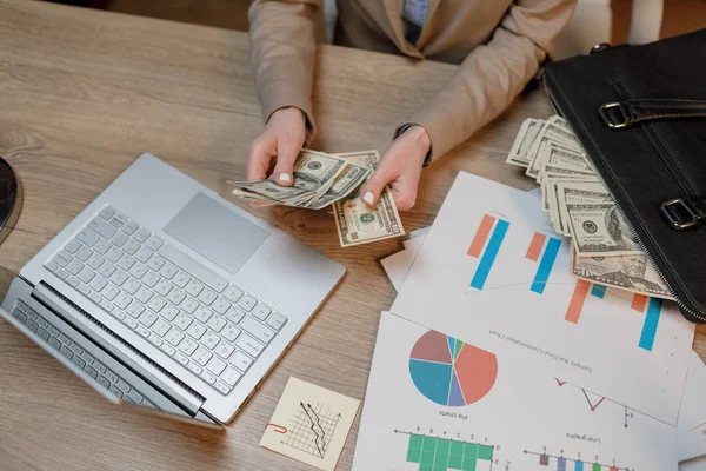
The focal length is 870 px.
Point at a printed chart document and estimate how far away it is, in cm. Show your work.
Position in the image: (541, 302)
Endpoints: (428, 233), (683, 386)
Size in pixels = sqrt((683 - 428)**2 + (386 - 233)**2) = 297 px
Physical size ~ 30.4 cm
Depth = focal length * physical size / size in pixels = 870 * 30.4 / 297 = 89.1 cm
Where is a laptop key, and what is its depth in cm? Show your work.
Position in the image: (193, 269)
Endpoints: (161, 247), (225, 287)
Size in pixels = sqrt((225 - 161)**2 + (287 - 247)**2) = 75 px
Physical size ~ 7.9 cm
Depth = focal length * physical size / size in pixels = 870 * 7.9 / 75 = 91.6 cm
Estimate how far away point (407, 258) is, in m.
0.929
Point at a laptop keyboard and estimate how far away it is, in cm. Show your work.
Position in the image: (167, 298)
Endpoints: (73, 239), (259, 355)
Size in pixels = sqrt((259 - 73)**2 + (355 - 239)**2) = 219 px
Physical size ~ 22.5 cm
Depth = focal length * physical size / size in pixels = 870 * 22.5 / 219 = 89.4 cm
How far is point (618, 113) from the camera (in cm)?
95.2
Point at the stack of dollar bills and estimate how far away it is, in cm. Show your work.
Position in the image: (583, 210)
Endpoints: (526, 120), (646, 294)
Size in pixels = sqrt((646 - 526)**2 + (294 - 120)**2) = 211 px
Physical size ~ 22.3 cm
Depth = focal length * physical size / size in pixels = 870 * 22.3 / 211 = 91.9 cm
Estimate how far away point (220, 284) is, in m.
0.908
